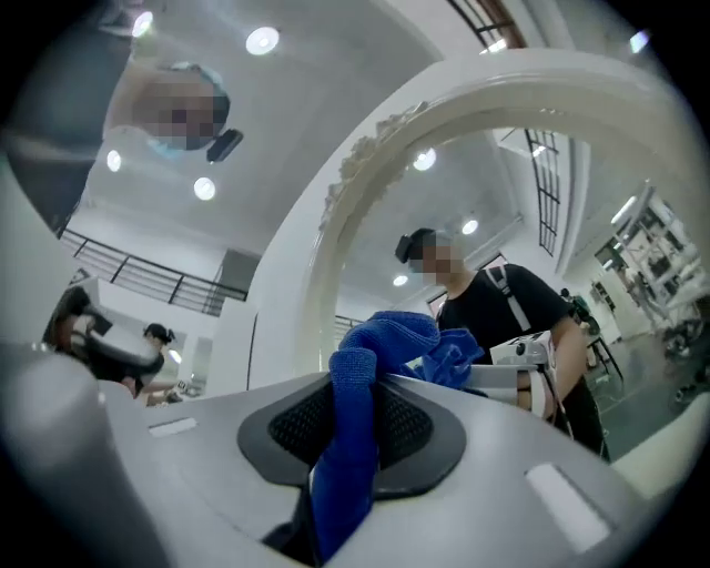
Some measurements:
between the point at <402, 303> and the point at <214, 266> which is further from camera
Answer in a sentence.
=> The point at <402, 303> sits farther back.
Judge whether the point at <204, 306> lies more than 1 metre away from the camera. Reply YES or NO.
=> YES
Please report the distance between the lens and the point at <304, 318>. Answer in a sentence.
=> Its depth is about 0.28 metres.
